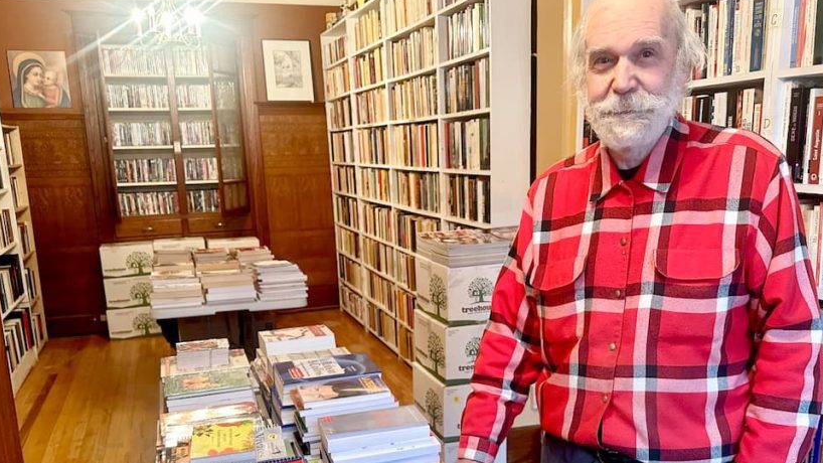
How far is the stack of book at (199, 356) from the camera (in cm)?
243.0
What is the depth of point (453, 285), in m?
2.648
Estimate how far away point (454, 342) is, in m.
2.688
